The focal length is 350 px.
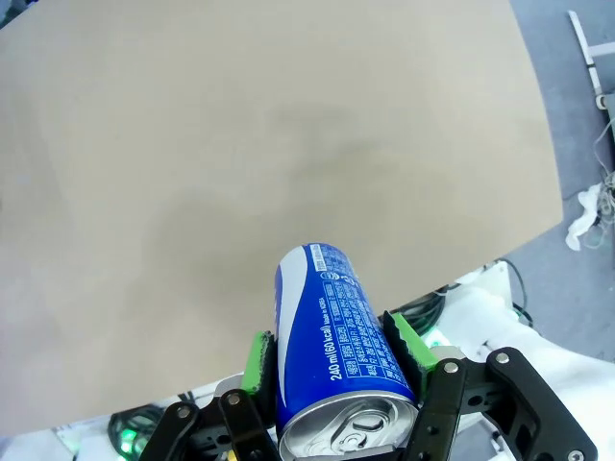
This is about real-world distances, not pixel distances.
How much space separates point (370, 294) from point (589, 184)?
6.600 ft

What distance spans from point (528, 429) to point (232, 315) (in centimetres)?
39.0

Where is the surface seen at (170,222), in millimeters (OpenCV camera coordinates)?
(-163, -16, 389)

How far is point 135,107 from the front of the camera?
1.151ft

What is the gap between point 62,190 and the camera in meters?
0.355

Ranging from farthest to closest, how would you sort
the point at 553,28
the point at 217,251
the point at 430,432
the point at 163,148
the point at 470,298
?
the point at 553,28 → the point at 470,298 → the point at 217,251 → the point at 163,148 → the point at 430,432

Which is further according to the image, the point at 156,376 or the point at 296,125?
the point at 156,376

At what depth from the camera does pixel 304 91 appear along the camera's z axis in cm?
38.0

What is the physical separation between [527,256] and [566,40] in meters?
1.272

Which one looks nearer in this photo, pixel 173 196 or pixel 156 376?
pixel 173 196

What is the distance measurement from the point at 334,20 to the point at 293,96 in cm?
11.1

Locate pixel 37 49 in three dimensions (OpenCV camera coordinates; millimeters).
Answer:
(-349, -240, 303)

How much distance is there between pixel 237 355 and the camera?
1.452 ft

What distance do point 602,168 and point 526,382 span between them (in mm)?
2378

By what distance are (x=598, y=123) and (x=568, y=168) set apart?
0.443 meters

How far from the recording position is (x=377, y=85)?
1.281 ft

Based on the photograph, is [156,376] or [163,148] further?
[156,376]

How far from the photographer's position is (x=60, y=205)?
1.176 ft

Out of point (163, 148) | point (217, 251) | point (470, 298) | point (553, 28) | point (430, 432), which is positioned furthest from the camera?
point (553, 28)

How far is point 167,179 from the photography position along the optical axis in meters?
0.377

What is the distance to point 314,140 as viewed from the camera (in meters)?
0.395

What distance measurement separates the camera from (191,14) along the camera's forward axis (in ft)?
1.099

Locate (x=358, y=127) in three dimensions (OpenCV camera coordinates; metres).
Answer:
(0.060, -0.129, 0.399)
